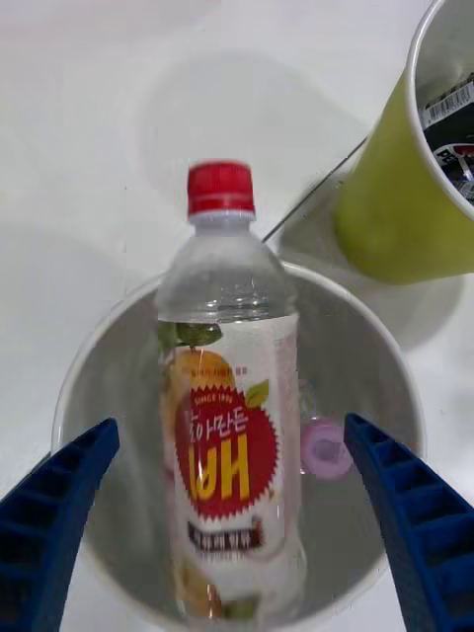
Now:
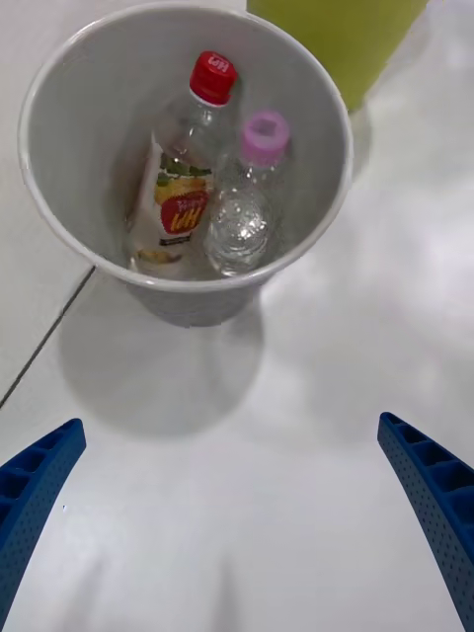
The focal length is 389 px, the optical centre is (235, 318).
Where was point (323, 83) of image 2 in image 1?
[411, 402]
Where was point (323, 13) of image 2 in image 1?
[443, 238]
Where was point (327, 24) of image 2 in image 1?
[444, 245]
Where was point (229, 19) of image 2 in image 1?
[326, 291]
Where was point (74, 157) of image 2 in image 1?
[120, 367]
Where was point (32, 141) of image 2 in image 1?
[71, 412]
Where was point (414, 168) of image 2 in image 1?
out of view
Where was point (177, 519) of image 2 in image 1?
out of view
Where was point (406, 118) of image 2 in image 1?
out of view
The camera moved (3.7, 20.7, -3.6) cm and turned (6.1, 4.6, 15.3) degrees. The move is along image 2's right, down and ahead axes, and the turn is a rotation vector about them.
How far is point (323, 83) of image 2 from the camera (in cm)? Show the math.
In image 1: (411, 402)
Lens distortion: small
With the camera's turn undone = (411, 402) rotated by (-6.1, -4.6, -15.3) degrees = (399, 397)
Parallax in y = 397 - 83 = 314 px
Pixels from centre = 397 - 318 = 79 px
Depth = (focal length * move down - pixels from centre * move ahead) / parallax = (389 * 20.7 - 79 * (-3.6)) / 314 = (8052.3 - (-284.4)) / 314 = 8336.7 / 314 = 26.6 cm
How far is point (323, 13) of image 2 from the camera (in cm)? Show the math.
In image 1: (443, 238)
Lens distortion: small
With the camera's turn undone = (443, 238) rotated by (-6.1, -4.6, -15.3) degrees = (380, 237)
Parallax in y = 237 - 13 = 224 px
Pixels from centre = 237 - 318 = -81 px
Depth = (focal length * move down - pixels from centre * move ahead) / parallax = (389 * 20.7 - (-81) * (-3.6)) / 224 = (8052.3 - 291.6) / 224 = 7760.7 / 224 = 34.6 cm
